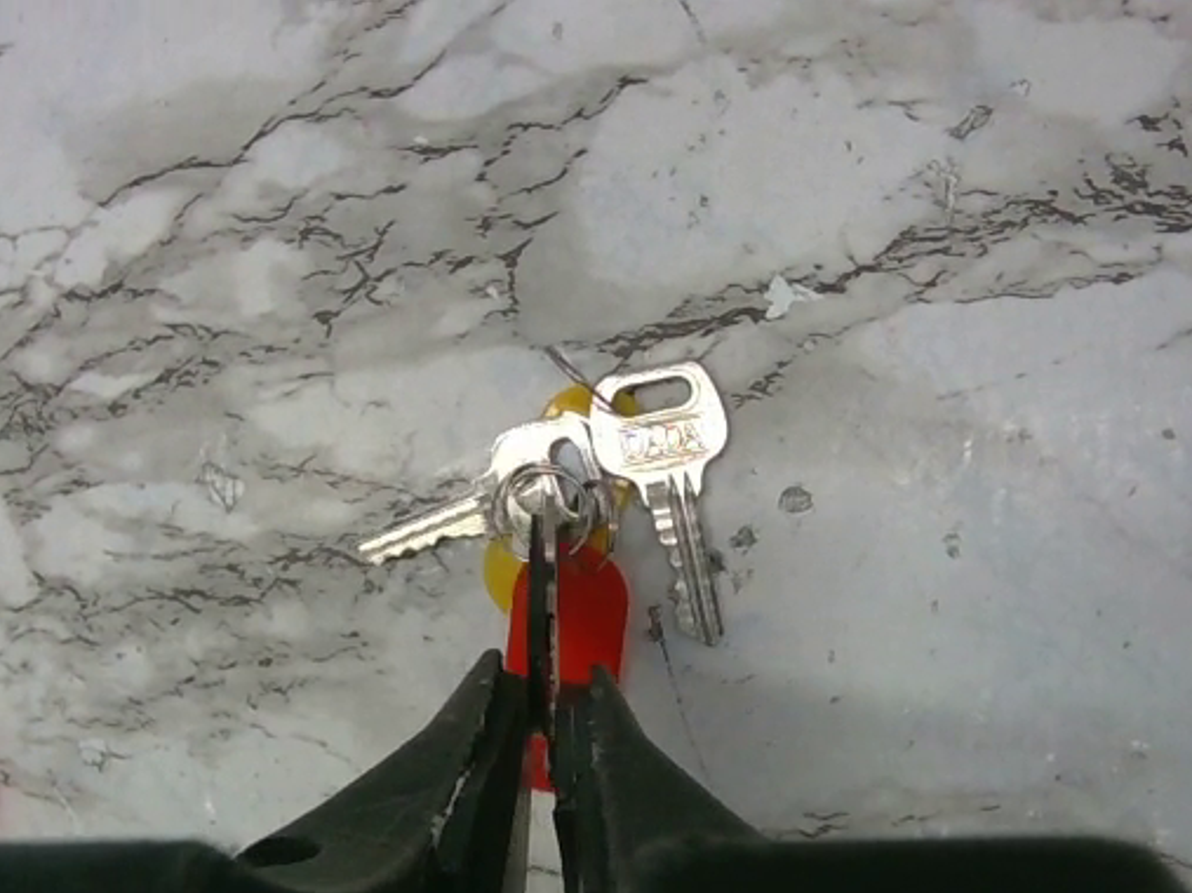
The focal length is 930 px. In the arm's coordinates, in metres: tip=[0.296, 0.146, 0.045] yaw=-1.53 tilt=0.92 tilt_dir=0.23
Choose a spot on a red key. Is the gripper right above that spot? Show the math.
Red key: pixel (591, 583)
Where the gripper would land: (560, 685)
Gap right in the image ≈ 0.002 m
Gap up in the image ≈ 0.018 m
Image right, in the arm's axes = (cos(yaw), sin(yaw)) = (cos(-1.53), sin(-1.53)) = (0.041, -0.999)
Image up, in the arm's axes = (-sin(yaw), cos(yaw)) = (0.999, 0.041)
Move = gap right × image right + gap up × image up = 0.002 × (0.041, -0.999) + 0.018 × (0.999, 0.041) = (0.018, -0.001) m
Target = tip + move = (0.296, 0.146) + (0.018, -0.001) = (0.314, 0.145) m
Length of the move = √(0.018² + (-0.001)²) = 0.018 m
Lined up (within 0.02 m)? 0.018 < 0.02, so yes
